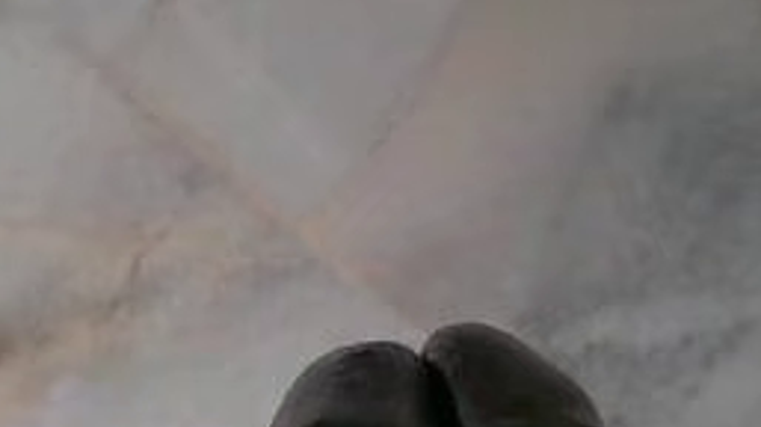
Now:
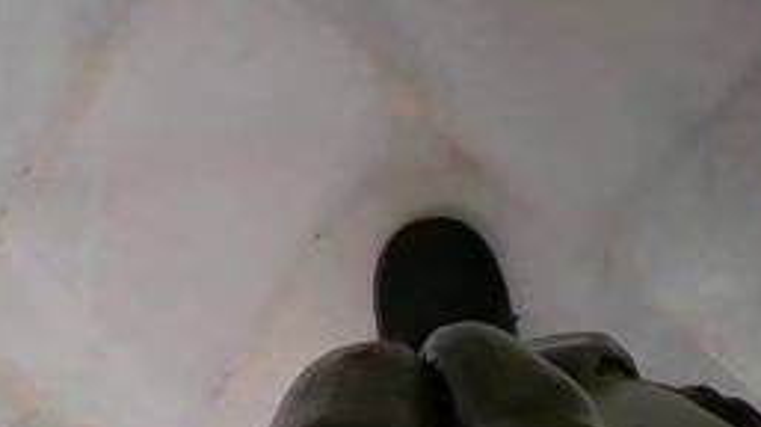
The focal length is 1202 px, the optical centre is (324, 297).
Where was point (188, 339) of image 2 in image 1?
[353, 89]
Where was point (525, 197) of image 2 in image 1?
out of view
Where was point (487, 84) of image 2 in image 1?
out of view
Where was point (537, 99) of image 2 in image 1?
out of view
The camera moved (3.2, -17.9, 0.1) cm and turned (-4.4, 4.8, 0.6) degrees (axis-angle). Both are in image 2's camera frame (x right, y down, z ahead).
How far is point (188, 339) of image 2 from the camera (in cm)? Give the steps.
Same point in image 1: (353, 89)
Lens distortion: small
Corrected for the turn = (353, 89) rotated by (4.4, -4.8, -0.6) degrees = (249, -8)
Parallax in y = -8 - 339 = -347 px
Pixels from centre = -8 - 297 = -305 px
Depth = (focal length × move down - pixels from centre × move ahead) / parallax = (1202 × (-17.9) - (-305) × 0.1) / (-347) = (-21515.8 - (-30.5)) / (-347) = -21485.3 / (-347) = 61.9 cm
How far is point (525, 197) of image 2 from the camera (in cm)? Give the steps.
Same point in image 1: out of view, so can't triangulate
Depth by eye ≈ 61.2 cm
